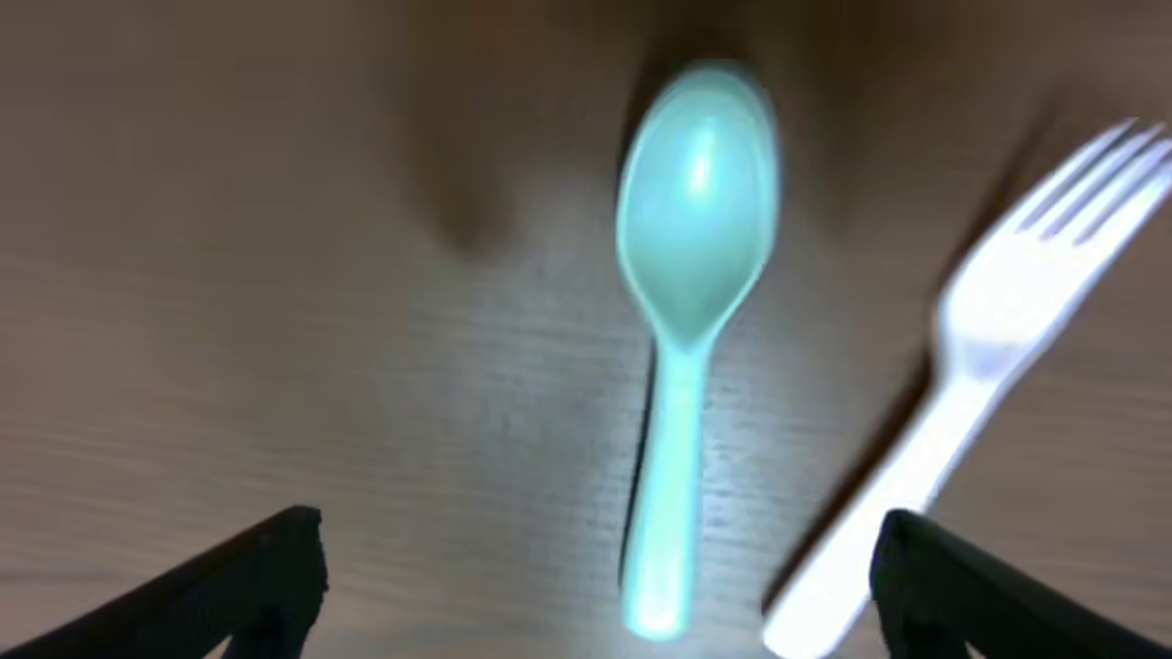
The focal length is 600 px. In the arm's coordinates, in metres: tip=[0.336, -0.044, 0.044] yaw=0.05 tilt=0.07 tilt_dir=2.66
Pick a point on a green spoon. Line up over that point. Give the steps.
Green spoon: at (702, 171)
Where the gripper would land: (599, 373)
Error right in the image ≈ 0.019 m
Error up in the image ≈ 0.051 m
Image right, in the arm's axes = (cos(yaw), sin(yaw)) = (cos(0.05), sin(0.05)) = (0.999, 0.050)
Image up, in the arm's axes = (-sin(yaw), cos(yaw)) = (-0.050, 0.999)
Move = error right · image right + error up · image up = 0.019 · (0.999, 0.050) + 0.051 · (-0.050, 0.999) = (0.016, 0.052) m
New position = tip + move = (0.336, -0.044) + (0.016, 0.052) = (0.352, 0.008) m
Length of the move = √(0.016² + 0.052²) = 0.054 m
Lined up already (within 0.02 m)? 0.054 ≥ 0.02, so no
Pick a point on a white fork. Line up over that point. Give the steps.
White fork: at (1028, 275)
Where the gripper would land: (599, 373)
Error right in the image ≈ 0.090 m
Error up in the image ≈ 0.031 m
Image right, in the arm's axes = (cos(yaw), sin(yaw)) = (cos(0.05), sin(0.05)) = (0.999, 0.050)
Image up, in the arm's axes = (-sin(yaw), cos(yaw)) = (-0.050, 0.999)
Move = error right · image right + error up · image up = 0.090 · (0.999, 0.050) + 0.031 · (-0.050, 0.999) = (0.088, 0.035) m
New position = tip + move = (0.336, -0.044) + (0.088, 0.035) = (0.424, -0.009) m
Length of the move = √(0.088² + 0.035²) = 0.095 m
Lined up already (within 0.02 m)? 0.095 ≥ 0.02, so no
